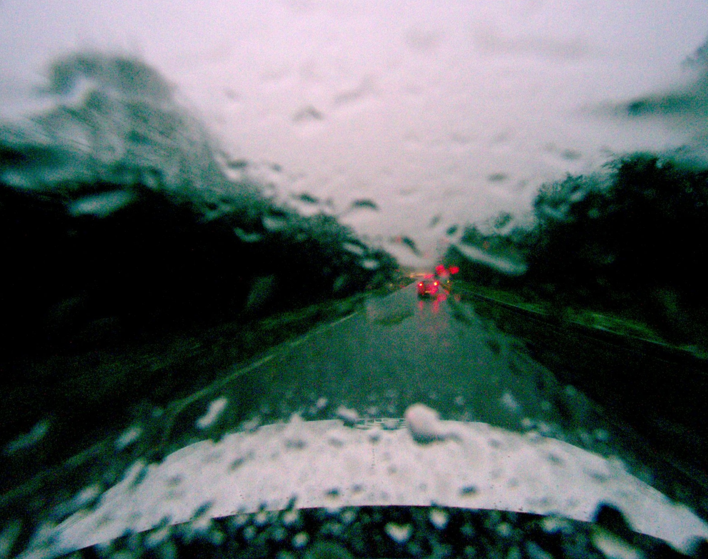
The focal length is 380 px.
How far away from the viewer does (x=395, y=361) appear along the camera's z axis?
7.31 meters

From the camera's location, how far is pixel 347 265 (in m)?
46.0

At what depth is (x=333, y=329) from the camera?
12.4 m

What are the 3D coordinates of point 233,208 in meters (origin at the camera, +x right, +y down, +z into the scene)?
(-6.38, -3.72, 20.57)

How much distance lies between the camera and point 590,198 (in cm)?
2489

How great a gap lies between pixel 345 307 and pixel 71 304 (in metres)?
13.3

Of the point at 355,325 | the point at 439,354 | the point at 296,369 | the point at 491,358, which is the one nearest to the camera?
the point at 296,369

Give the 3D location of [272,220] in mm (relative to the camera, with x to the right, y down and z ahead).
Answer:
(-5363, -3823, 25449)

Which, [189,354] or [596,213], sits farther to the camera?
[596,213]

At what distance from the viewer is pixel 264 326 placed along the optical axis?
1385 cm

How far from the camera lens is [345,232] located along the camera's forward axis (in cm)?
4581

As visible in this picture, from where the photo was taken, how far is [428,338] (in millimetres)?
10038

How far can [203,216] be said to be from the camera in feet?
63.1

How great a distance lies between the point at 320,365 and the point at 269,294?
62.2 feet

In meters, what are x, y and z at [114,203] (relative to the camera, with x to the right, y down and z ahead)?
(-9.12, -2.88, 14.95)

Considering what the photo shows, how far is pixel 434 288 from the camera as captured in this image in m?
29.3

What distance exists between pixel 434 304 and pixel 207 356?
23135 mm

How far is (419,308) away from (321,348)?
2138 centimetres

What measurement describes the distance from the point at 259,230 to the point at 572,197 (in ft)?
74.4

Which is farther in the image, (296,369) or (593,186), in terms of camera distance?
(593,186)

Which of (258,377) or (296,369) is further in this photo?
(296,369)

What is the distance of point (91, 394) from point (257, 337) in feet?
16.6

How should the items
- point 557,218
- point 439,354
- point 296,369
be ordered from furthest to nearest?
point 557,218
point 439,354
point 296,369
